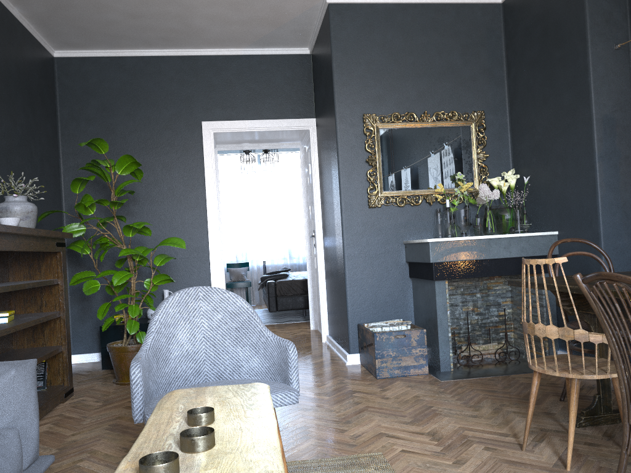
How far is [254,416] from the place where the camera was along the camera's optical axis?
4.33ft

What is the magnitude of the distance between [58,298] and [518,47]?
4048 mm

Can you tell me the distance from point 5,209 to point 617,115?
398cm

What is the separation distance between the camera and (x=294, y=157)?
1009 cm

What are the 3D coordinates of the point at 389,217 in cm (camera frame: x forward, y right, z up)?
(450, 61, 23)

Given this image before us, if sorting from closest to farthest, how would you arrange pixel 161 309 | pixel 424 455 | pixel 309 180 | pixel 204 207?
pixel 161 309, pixel 424 455, pixel 204 207, pixel 309 180

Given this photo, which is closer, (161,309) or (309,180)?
(161,309)

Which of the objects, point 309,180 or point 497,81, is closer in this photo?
point 497,81

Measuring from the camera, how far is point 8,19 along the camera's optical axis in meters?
4.22

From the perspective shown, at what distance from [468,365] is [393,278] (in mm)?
898

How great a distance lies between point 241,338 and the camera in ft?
7.75

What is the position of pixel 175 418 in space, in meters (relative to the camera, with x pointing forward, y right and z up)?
(1.34, -0.34, -0.43)

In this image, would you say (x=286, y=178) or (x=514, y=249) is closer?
(x=514, y=249)

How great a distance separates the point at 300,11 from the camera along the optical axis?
4699mm

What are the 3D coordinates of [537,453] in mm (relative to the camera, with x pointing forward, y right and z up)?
(2370, 963, -904)

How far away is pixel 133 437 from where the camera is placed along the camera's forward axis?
9.55 feet

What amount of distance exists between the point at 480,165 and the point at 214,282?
107 inches

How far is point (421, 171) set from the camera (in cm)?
452

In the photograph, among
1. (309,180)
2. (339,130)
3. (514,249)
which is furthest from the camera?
(309,180)

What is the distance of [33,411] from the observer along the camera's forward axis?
198 centimetres

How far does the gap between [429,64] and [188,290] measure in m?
3.16

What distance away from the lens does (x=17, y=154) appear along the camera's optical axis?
4250 millimetres

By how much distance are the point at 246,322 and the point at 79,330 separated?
353 centimetres
